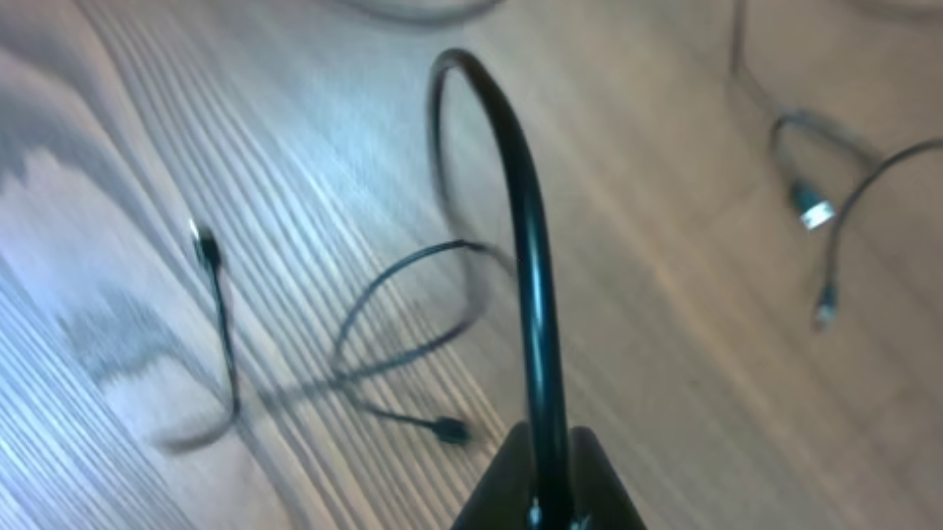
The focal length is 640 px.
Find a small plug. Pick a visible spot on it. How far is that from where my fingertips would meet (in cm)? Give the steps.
Where the fingertips would meet: at (553, 458), depth: about 9.5 cm
Small plug: at (814, 205), depth: about 42.7 cm
Forward = object depth - fingertip depth = 42.7 - 9.5 = 33.2 cm
Right of the fingertips: about 17.2 cm
Down from the fingertips: about -5.3 cm
Total distance = sqrt(forward^2 + right^2 + down^2) = sqrt(33.2^2 + 17.2^2 + (-5.3)^2) = 37.8 cm
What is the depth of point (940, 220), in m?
0.449
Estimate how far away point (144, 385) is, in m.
0.321
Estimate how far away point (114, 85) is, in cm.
35.0
